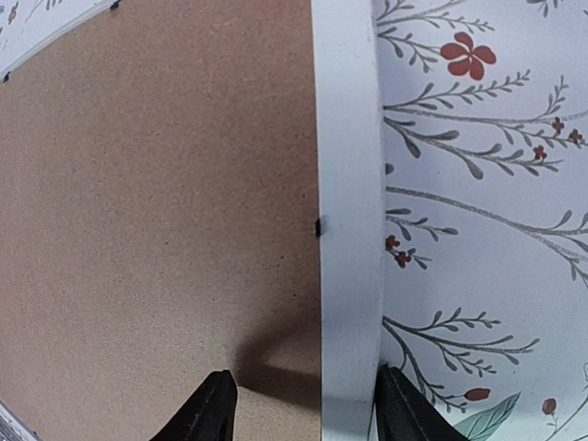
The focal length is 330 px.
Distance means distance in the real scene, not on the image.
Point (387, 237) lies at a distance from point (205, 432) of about 7.2 centimeters.
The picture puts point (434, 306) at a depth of 8.6 centimeters.
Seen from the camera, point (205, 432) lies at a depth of 7.0 centimeters.
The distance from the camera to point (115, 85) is 10.0 centimeters.
